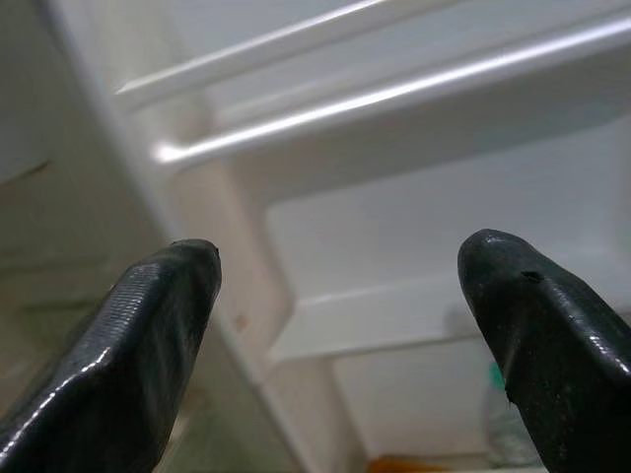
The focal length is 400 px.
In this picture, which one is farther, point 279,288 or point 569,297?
point 279,288

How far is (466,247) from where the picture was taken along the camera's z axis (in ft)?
0.33

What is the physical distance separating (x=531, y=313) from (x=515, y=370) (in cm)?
1.3

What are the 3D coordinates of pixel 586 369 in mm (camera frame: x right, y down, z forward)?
(40, 20, 61)

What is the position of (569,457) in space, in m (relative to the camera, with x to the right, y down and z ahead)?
(0.041, 0.037, 0.066)

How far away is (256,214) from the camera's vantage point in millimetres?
373

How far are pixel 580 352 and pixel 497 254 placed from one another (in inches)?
1.14

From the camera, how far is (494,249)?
89mm

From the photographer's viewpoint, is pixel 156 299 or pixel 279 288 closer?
pixel 156 299

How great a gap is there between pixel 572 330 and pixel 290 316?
360 millimetres

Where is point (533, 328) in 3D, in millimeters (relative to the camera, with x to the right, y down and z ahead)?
(39, 17, 72)

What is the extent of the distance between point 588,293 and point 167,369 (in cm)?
7.4

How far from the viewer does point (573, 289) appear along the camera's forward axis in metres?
0.07

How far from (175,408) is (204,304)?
0.073 ft

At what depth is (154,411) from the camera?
0.07 metres

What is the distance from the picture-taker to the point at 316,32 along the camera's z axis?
0.21 metres

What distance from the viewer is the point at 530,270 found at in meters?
0.08

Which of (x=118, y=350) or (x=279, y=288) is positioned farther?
(x=279, y=288)

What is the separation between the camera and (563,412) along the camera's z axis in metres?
0.07

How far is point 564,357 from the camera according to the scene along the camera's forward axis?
0.07 meters
